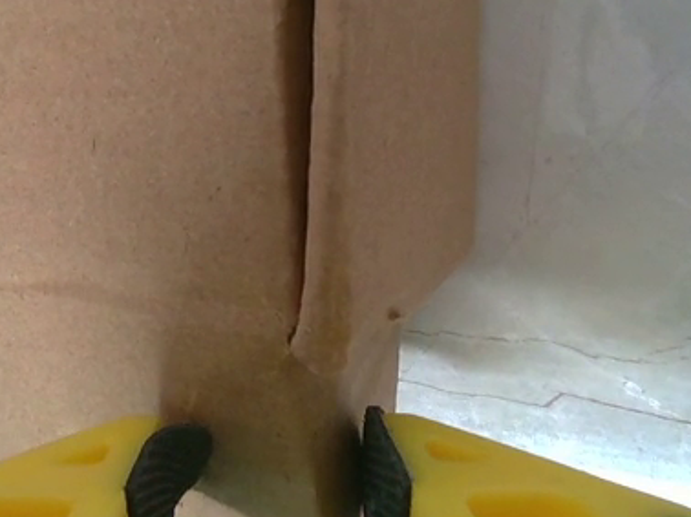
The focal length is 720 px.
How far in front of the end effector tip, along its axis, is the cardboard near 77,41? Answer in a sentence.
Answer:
It's 1.4 centimeters.
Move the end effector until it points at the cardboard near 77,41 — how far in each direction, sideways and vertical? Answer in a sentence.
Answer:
Slide 2.2 centimeters to the left and 5.0 centimeters up.
